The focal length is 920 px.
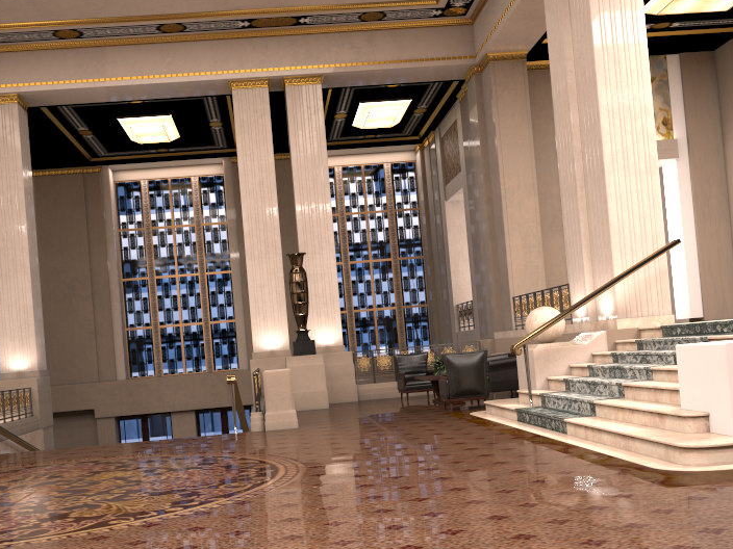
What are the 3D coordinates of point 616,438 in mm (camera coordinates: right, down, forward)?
(2064, 1356, 7577)

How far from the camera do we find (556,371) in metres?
11.4

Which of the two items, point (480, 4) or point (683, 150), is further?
point (683, 150)

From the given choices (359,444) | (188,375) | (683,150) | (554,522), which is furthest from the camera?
(188,375)

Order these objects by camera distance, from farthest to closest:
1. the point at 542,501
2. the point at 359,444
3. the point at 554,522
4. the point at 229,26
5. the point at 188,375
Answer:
the point at 188,375, the point at 229,26, the point at 359,444, the point at 542,501, the point at 554,522

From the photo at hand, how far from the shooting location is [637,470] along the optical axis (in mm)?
6296

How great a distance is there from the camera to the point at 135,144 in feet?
74.8

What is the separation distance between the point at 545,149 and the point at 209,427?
11506mm

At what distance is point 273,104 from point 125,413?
904cm

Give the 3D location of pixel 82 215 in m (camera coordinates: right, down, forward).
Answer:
(-7.44, -1.54, 23.95)

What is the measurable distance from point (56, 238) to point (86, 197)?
1346mm

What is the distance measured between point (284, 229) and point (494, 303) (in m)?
8.15

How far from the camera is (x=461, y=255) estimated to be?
22.9 metres

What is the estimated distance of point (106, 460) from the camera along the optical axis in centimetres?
1000

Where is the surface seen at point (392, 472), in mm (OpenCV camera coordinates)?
(200, 1560, 7141)

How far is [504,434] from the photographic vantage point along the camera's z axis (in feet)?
30.7

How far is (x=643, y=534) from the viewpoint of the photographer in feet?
14.2

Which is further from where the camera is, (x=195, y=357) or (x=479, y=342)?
(x=195, y=357)

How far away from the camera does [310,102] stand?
18007 millimetres

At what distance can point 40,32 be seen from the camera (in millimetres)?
16833

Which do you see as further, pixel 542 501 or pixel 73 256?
pixel 73 256

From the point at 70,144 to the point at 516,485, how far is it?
59.4 feet

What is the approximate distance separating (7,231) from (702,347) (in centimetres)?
1389
